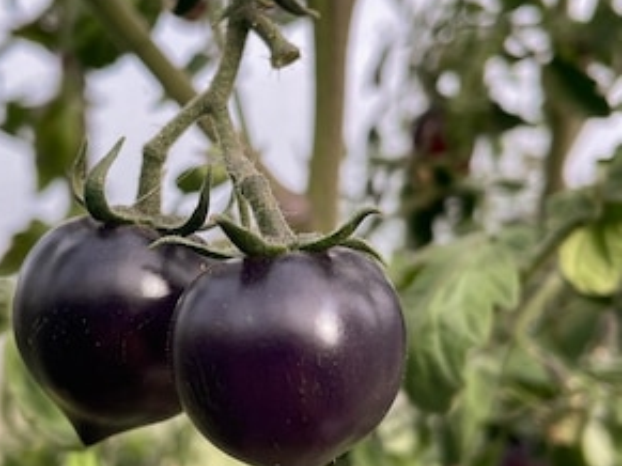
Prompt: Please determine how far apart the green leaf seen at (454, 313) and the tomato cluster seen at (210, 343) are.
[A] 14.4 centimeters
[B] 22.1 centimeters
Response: B

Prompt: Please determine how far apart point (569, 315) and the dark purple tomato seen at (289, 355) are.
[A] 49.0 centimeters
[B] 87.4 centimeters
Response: A

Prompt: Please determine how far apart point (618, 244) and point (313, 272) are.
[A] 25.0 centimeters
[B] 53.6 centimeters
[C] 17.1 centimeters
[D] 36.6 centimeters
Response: A

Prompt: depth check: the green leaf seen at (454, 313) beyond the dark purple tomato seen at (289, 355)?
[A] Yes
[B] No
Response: A

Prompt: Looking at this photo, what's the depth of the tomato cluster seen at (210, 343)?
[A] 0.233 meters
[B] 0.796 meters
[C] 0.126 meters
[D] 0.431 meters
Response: D

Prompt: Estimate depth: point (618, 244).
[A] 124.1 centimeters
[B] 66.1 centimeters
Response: B

